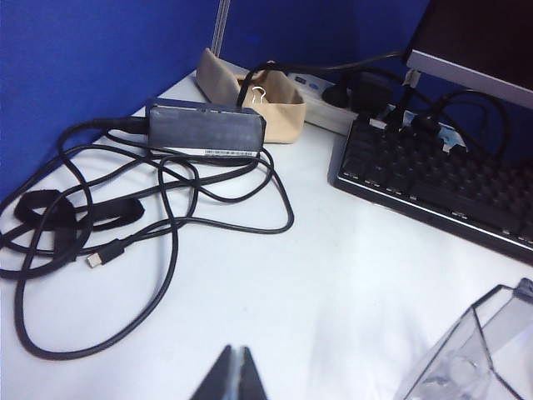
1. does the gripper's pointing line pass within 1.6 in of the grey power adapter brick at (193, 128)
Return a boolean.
false
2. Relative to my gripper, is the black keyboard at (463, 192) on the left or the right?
right
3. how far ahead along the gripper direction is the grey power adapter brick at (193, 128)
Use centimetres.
about 27.8 cm
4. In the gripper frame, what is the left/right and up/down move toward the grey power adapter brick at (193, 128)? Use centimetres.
6.8 cm left, 3.3 cm down
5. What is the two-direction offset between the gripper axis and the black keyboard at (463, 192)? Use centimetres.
21.1 cm right, 11.0 cm down
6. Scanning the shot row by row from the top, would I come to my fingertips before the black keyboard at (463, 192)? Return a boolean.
false
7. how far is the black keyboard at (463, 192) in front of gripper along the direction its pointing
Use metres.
about 0.300 m
